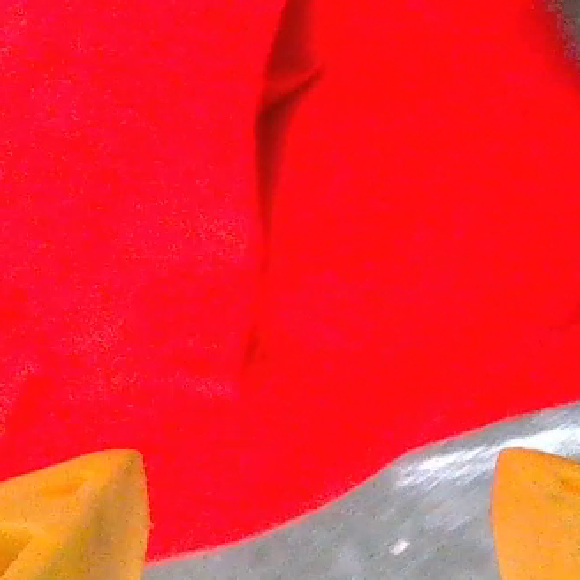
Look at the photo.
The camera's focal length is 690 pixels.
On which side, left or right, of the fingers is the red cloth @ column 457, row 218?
Right.
